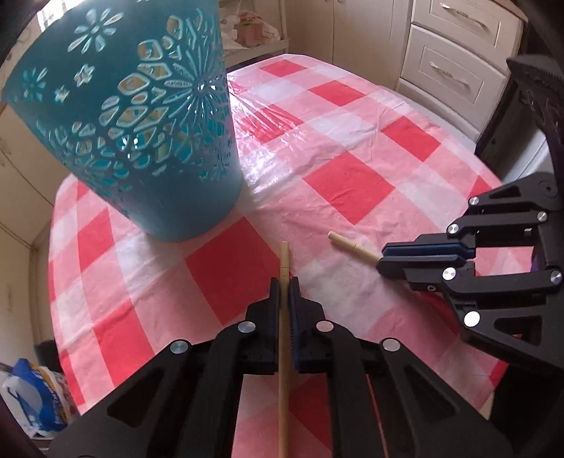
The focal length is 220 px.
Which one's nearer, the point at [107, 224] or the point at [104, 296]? the point at [104, 296]
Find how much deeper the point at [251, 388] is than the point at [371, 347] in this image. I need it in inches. approximately 1.2 inches
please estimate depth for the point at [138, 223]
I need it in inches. approximately 4.9 inches
